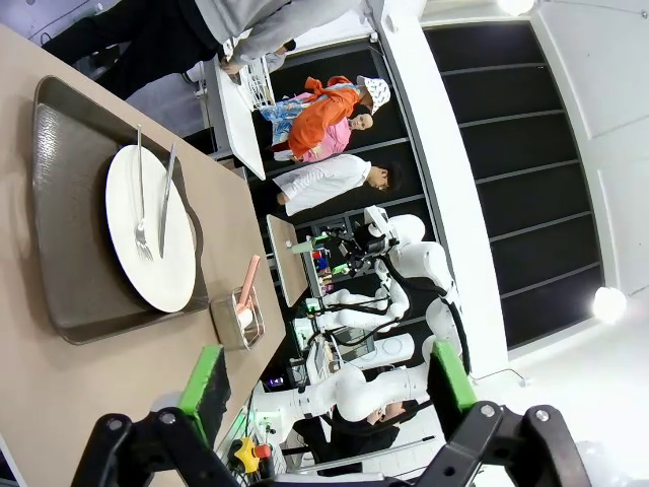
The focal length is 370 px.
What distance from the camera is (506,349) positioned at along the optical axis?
4.554 meters

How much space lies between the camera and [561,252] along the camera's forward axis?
14.700 ft

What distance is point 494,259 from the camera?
14.899 feet

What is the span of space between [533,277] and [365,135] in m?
3.015

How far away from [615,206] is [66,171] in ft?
18.340

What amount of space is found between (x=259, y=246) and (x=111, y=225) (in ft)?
2.904

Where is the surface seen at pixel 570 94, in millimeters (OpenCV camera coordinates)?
(3554, -2217, 4134)

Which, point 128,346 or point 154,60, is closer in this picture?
point 128,346

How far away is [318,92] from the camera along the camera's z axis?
7.056 ft

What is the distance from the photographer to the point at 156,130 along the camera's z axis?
0.627 metres

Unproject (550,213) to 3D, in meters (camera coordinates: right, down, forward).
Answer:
(3.163, -0.496, 4.461)

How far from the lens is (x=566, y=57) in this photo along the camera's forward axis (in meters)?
3.915

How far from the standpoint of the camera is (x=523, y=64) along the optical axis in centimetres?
439.7

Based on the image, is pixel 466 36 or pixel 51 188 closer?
pixel 51 188

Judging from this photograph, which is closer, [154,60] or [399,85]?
[154,60]

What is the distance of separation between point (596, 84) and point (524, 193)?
1.894 m

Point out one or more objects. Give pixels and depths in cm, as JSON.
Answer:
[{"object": "tray", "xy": [61, 203], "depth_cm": 33.2}]

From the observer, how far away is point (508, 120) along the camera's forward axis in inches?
174.91
